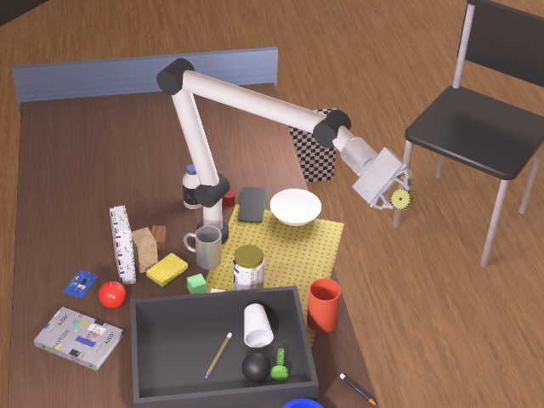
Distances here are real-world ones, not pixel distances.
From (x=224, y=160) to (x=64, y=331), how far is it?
2.528 feet

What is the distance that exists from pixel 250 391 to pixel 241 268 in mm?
340

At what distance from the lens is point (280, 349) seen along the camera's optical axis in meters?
2.092

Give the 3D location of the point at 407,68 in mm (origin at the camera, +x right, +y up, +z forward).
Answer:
(674, 674, 4500)

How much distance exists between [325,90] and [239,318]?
230.8cm

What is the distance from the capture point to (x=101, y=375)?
206.7 cm

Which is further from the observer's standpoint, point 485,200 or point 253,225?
point 485,200

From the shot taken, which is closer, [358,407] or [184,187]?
[358,407]

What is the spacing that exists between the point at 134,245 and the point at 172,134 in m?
0.578

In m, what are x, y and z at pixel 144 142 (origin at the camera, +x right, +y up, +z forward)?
(-0.383, 0.186, 2.725)

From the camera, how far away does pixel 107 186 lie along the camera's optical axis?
8.419ft

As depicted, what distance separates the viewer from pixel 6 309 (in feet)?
10.605

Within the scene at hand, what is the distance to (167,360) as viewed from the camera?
6.886 feet

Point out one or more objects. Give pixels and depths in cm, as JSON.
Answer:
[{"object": "book", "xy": [79, 338], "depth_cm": 212.0}, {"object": "bolt", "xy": [280, 368], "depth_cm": 204.3}]

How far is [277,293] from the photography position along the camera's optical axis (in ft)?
7.163

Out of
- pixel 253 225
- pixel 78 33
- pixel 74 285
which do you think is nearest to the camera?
pixel 74 285

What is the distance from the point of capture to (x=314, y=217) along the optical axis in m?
2.460

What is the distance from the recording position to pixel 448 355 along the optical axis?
3.131 metres
